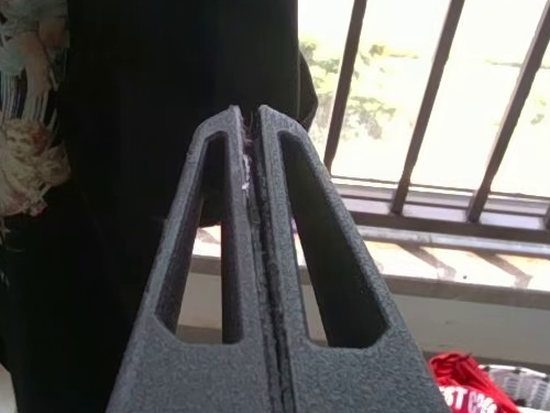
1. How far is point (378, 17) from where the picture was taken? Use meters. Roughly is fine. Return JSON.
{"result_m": 1.0}
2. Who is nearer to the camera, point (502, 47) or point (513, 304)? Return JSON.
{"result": "point (502, 47)"}
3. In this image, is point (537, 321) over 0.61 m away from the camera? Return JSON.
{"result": true}
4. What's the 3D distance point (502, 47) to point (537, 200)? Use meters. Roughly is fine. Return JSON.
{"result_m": 0.3}
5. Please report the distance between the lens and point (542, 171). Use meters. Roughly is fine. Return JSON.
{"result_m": 1.2}
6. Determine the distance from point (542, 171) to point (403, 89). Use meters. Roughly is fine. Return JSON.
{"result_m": 0.3}
